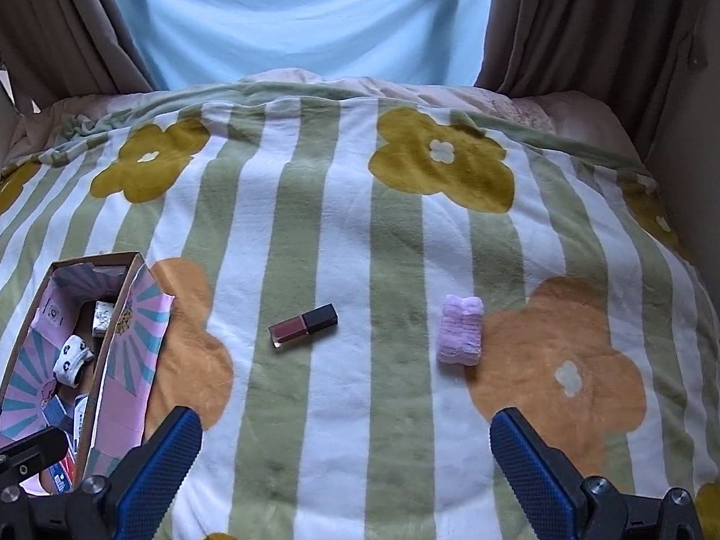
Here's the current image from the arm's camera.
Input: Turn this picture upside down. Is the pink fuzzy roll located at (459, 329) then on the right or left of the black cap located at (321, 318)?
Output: left
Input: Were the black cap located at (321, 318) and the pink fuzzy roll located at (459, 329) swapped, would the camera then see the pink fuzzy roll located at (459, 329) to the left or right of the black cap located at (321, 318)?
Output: left
